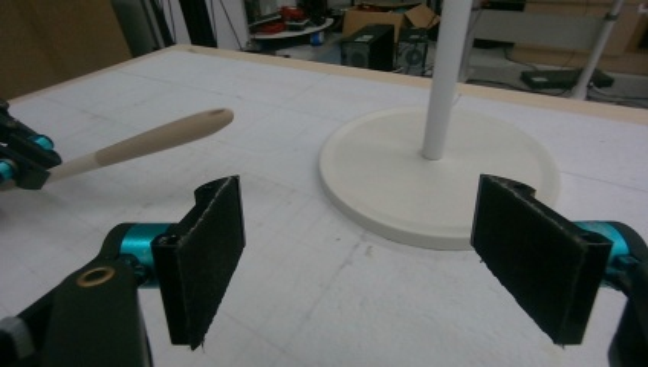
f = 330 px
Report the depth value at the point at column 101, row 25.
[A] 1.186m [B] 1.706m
[B]
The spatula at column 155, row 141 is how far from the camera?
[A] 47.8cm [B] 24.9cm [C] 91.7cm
[B]
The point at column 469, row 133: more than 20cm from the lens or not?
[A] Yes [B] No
[A]
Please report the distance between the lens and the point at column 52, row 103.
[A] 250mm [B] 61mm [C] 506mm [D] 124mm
[C]
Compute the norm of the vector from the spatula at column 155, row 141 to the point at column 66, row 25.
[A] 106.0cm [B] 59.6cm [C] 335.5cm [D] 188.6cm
[D]
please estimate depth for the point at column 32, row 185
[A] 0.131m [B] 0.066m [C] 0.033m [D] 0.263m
[D]
